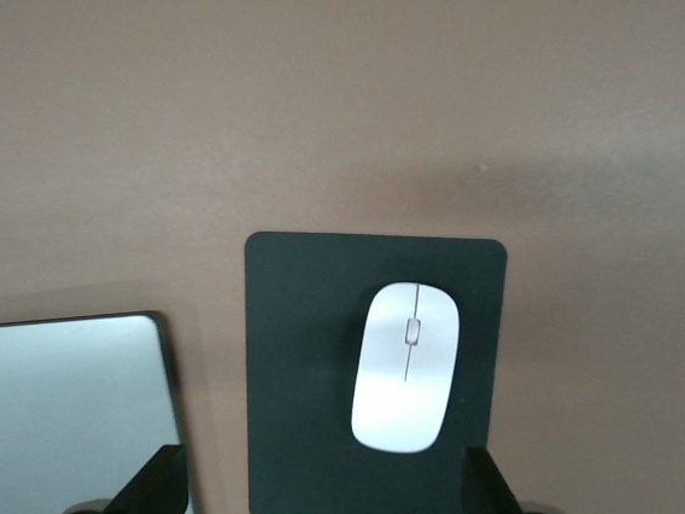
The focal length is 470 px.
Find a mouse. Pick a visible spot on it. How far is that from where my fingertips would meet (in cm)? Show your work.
Where the fingertips would meet: pixel (324, 471), depth ≈ 16.4 cm
Mouse: pixel (407, 361), depth ≈ 28.6 cm
Ahead = object depth - fingertip depth = 28.6 - 16.4 = 12.2 cm
Right of the fingertips ≈ 4.3 cm
Down from the fingertips ≈ -2.2 cm
Straight-line distance = √(ahead² + right² + down²) = √(12.2² + 4.3² + (-2.2)²) = 13.1 cm
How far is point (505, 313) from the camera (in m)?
0.30
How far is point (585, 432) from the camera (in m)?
0.32
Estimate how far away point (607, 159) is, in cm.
28.0
